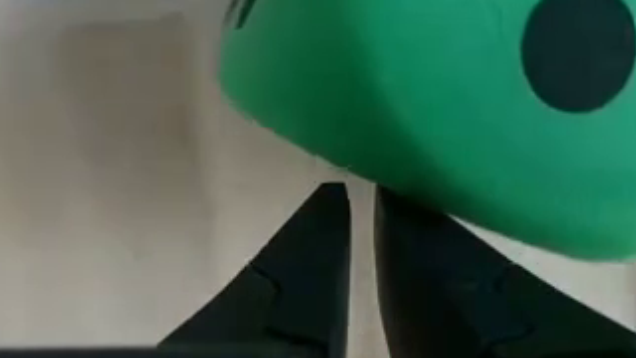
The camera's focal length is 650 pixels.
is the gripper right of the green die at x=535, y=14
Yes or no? no
